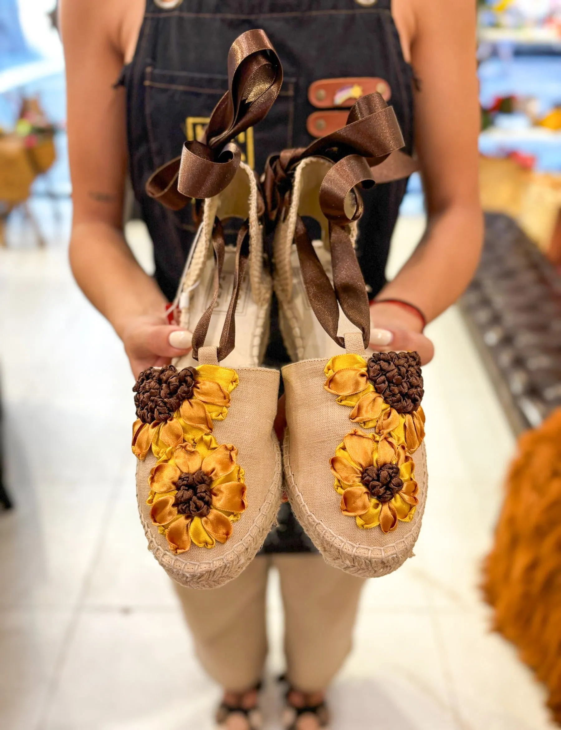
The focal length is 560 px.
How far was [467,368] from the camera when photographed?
171 cm

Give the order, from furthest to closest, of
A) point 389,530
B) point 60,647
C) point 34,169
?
point 34,169 > point 60,647 > point 389,530

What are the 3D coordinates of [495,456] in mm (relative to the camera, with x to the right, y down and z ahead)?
(542, 230, 1410)

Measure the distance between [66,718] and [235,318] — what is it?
2.79 ft

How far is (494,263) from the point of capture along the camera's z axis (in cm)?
186

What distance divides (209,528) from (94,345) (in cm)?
155

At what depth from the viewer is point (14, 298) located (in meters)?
2.03

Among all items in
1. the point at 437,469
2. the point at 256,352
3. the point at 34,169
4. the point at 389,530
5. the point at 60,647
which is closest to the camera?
the point at 389,530

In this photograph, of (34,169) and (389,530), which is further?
(34,169)

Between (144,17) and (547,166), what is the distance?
248 centimetres

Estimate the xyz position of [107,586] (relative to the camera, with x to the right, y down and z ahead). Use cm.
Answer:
(-34, 44, 111)

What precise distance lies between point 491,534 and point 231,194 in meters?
1.03

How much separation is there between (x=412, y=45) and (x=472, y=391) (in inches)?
49.6

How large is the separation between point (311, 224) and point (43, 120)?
7.12 feet

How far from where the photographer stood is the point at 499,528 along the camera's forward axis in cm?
110

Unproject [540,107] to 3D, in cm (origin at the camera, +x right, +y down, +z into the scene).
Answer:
(109, -108, 235)

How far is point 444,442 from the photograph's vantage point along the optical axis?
1440 mm

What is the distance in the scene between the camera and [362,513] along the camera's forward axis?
359 millimetres

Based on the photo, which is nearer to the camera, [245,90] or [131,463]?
[245,90]

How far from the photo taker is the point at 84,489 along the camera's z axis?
1.31 metres

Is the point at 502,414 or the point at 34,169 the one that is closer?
the point at 502,414

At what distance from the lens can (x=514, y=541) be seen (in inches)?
41.2

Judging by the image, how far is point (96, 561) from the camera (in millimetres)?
1152
